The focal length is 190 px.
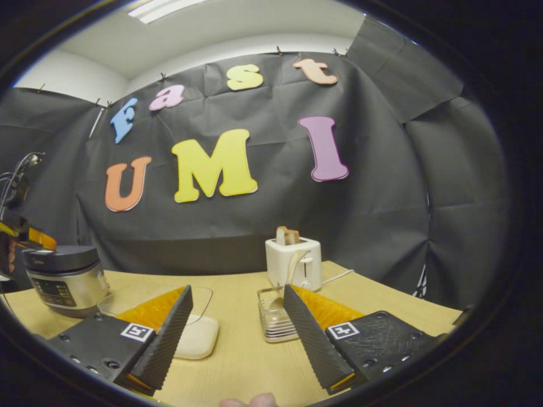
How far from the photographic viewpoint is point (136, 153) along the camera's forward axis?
748mm

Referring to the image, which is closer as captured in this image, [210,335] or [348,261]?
[210,335]

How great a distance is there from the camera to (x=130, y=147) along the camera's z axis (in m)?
0.753

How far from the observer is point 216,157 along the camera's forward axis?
722 millimetres

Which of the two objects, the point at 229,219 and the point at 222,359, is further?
the point at 229,219

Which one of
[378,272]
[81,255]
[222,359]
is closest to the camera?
[222,359]

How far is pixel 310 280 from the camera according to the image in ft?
1.431

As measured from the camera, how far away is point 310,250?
0.446 m

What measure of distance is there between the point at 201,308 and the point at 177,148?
2.448 feet

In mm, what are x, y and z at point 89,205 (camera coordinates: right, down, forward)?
(-1041, -22, 693)

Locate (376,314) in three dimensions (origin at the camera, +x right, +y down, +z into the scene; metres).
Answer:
(0.064, 0.065, 0.073)

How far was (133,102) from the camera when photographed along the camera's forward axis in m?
0.812

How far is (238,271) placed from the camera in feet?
2.238

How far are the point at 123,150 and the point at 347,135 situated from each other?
1.125 m

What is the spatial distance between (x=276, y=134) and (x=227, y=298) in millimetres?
705

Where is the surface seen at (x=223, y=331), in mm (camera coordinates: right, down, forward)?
(-80, 286, 275)

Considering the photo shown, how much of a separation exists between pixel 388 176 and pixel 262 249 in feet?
2.096

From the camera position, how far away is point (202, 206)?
0.698 metres

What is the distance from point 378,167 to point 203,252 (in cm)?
83.0

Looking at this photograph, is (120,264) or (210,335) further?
(120,264)

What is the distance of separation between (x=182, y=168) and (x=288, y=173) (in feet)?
1.448

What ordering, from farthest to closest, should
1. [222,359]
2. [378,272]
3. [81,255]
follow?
1. [378,272]
2. [81,255]
3. [222,359]

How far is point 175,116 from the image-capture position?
0.773 metres
